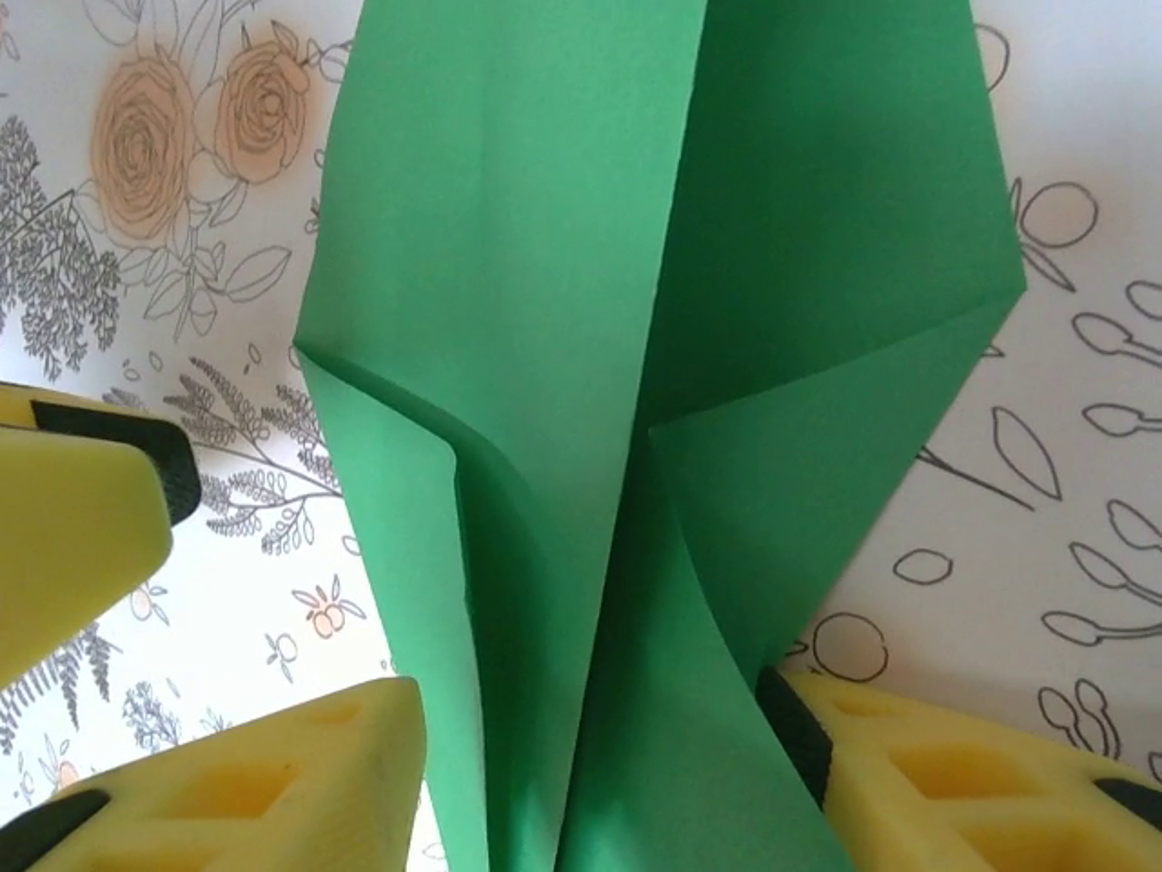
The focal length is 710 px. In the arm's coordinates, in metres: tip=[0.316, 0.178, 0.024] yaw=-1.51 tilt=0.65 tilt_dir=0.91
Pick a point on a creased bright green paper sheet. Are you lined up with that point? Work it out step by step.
Creased bright green paper sheet: pixel (511, 195)
Going straight down, the gripper lands at: (596, 705)
Gap right in the picture ≈ -0.014 m
Gap up in the picture ≈ 0.069 m
Picture right, in the arm's axes = (cos(yaw), sin(yaw)) = (cos(-1.51), sin(-1.51)) = (0.061, -0.998)
Picture up, in the arm's axes = (-sin(yaw), cos(yaw)) = (0.998, 0.061)
Move = gap right · picture right + gap up · picture up = -0.014 · (0.061, -0.998) + 0.069 · (0.998, 0.061) = (0.068, 0.018) m
New position = tip + move = (0.316, 0.178) + (0.068, 0.018) = (0.384, 0.196) m
Distance to move = √(0.068² + 0.018²) = 0.070 m
Lined up (within 0.02 m)? 0.070 ≥ 0.02, so no
